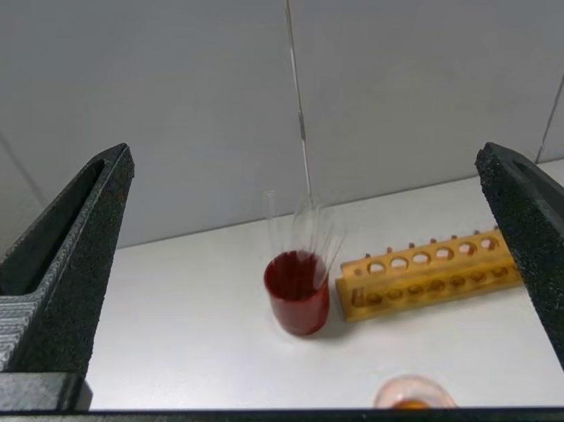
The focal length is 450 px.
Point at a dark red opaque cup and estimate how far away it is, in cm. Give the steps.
Location: (300, 302)
Opposite edges: (287, 252), (312, 332)
Apparent size = √((312 - 287)² + (332 - 252)²) = 84 px
Real size ≈ 10.7 cm
Depth = focal length × real size / apparent size = 450 × 10.7 / 84 = 57.3 cm
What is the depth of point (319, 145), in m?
0.678
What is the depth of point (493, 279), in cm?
59.0
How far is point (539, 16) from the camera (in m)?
0.584
